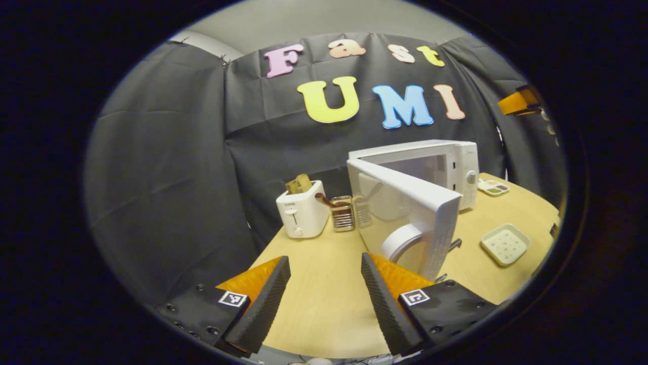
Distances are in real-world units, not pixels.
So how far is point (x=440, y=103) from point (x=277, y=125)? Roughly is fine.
1041 mm.

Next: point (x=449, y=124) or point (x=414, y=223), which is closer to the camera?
Point (x=414, y=223).

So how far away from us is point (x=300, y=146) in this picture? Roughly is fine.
811 mm.

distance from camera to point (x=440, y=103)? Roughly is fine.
714 mm.

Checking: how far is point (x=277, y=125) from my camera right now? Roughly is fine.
790 mm.

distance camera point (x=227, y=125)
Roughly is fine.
778 mm.

